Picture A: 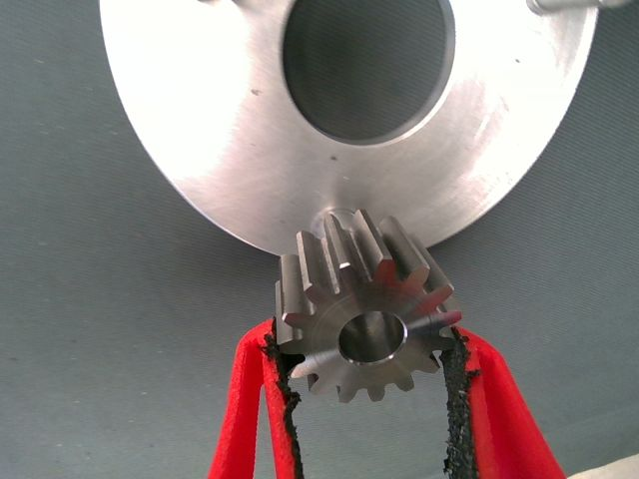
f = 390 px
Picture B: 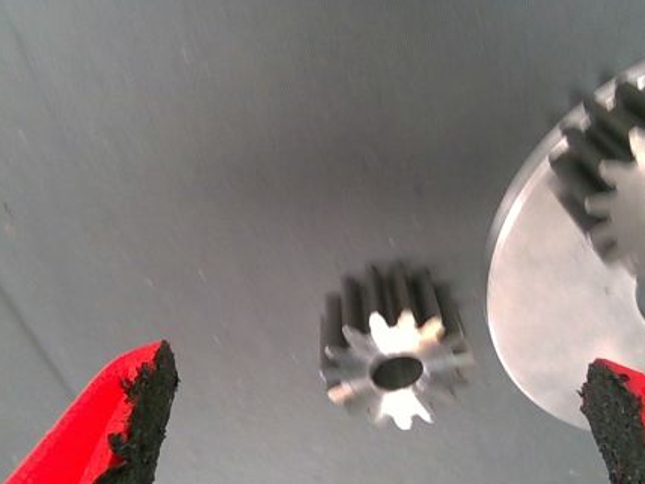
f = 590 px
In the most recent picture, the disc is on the right.
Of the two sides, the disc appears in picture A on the left.
